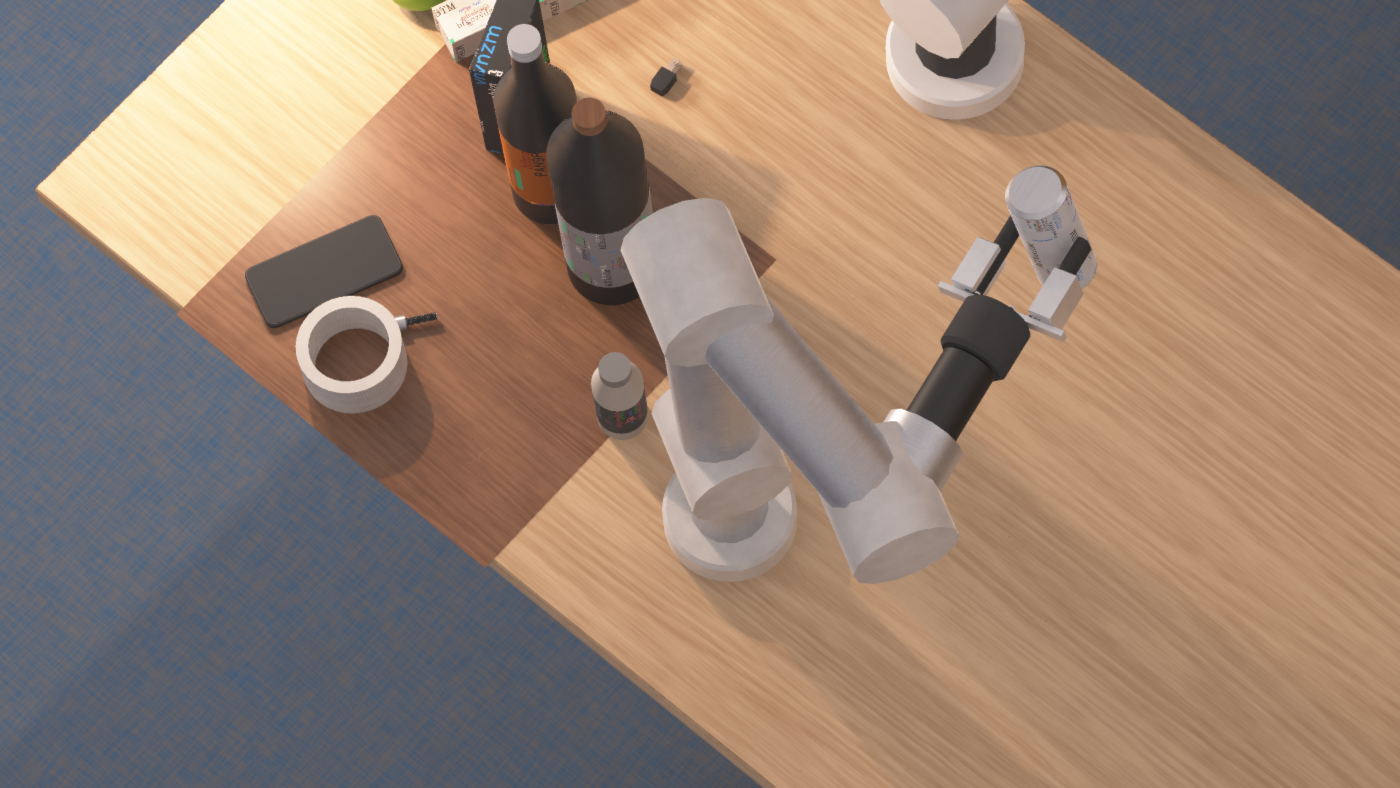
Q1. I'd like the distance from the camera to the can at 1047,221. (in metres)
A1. 3.49 m

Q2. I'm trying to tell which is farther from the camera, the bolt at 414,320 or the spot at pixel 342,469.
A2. The spot at pixel 342,469

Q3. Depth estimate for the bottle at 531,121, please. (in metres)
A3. 3.82 m

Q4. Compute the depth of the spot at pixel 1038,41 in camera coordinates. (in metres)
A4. 4.05 m

